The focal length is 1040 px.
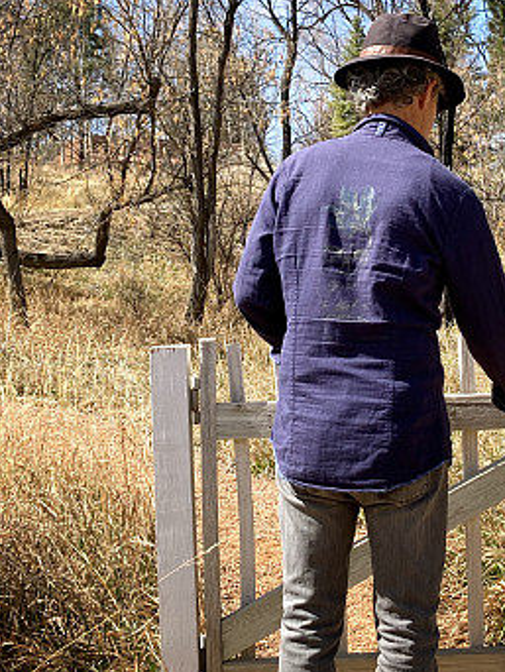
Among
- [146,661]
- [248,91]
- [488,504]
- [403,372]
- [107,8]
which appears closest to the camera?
[403,372]

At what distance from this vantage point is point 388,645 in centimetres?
266

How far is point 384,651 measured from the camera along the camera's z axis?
268cm

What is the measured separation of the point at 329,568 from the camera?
8.81 feet

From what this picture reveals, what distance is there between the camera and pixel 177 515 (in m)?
3.36

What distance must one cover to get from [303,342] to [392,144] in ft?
1.80

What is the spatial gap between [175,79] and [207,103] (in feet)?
4.81

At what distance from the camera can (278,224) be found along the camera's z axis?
2.72 m

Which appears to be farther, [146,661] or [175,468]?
[146,661]

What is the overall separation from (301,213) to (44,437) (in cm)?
319

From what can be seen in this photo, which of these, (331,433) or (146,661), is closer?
(331,433)

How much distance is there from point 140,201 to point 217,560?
38.8ft

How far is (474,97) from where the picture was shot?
24.3m

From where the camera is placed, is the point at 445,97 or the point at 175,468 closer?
the point at 445,97

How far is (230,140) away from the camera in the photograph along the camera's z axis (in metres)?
21.0

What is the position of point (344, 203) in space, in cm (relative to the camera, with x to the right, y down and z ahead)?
(23, -33, 255)

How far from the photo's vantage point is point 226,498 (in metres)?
6.46

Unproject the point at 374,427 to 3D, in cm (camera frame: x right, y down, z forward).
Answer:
(29, 22, 251)

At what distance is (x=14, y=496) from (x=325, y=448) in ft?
7.99

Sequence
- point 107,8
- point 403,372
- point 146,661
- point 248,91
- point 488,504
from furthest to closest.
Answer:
1. point 248,91
2. point 107,8
3. point 146,661
4. point 488,504
5. point 403,372

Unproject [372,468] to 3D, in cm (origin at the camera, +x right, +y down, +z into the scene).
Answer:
(29, 31, 252)

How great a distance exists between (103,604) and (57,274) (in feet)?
45.0

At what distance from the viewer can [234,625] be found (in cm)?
343
